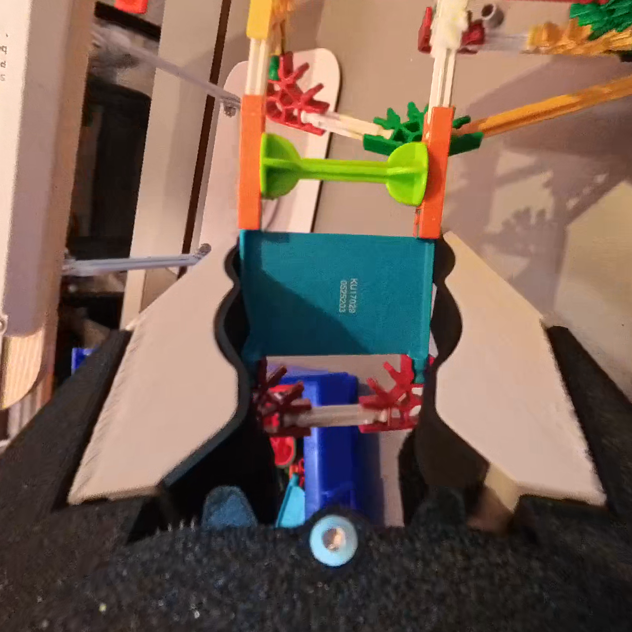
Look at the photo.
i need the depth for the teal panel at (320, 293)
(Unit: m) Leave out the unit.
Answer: 0.127
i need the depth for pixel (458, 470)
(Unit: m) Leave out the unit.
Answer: 0.070
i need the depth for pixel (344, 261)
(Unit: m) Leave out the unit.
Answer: 0.125
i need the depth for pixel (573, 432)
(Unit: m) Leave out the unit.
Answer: 0.068
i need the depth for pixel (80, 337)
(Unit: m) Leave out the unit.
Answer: 1.832
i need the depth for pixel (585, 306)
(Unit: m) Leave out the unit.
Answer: 0.176
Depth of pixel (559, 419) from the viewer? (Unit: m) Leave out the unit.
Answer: 0.070
